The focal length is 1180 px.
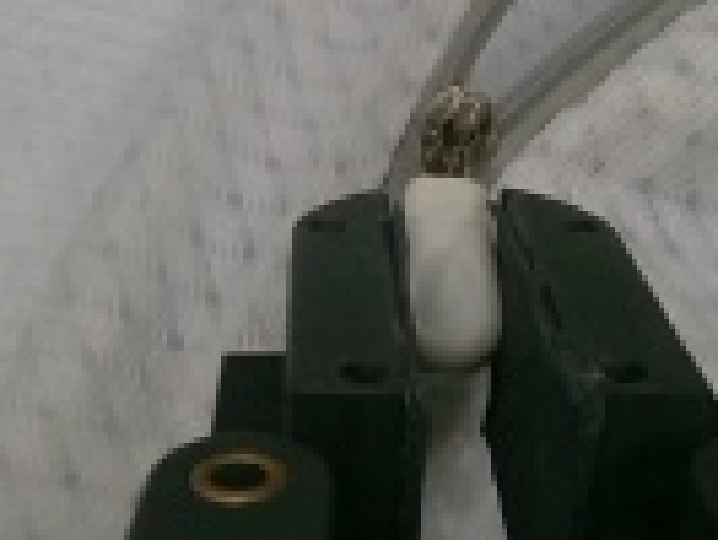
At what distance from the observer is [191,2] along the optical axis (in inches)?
8.21

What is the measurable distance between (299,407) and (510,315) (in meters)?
0.025

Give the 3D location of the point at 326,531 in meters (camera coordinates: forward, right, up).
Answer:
(0.068, -0.002, -0.015)

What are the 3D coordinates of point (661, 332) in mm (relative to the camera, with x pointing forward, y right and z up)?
(84, 21, -4)

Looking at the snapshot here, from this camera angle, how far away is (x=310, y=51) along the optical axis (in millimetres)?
174

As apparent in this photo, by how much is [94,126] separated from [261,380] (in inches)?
4.54

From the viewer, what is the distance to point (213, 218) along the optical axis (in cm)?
16.2

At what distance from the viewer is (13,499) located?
0.471ft

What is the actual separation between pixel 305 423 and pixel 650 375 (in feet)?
0.077

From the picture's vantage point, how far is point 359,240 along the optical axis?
102 mm

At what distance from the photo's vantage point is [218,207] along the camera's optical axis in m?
0.162

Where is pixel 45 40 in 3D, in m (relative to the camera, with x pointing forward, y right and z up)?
(0.205, -0.056, 0.041)

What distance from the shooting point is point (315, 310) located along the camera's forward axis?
0.294ft

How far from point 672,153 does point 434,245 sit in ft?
0.252

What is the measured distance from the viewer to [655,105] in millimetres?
170

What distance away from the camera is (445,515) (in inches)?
5.34

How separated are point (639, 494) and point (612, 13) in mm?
111
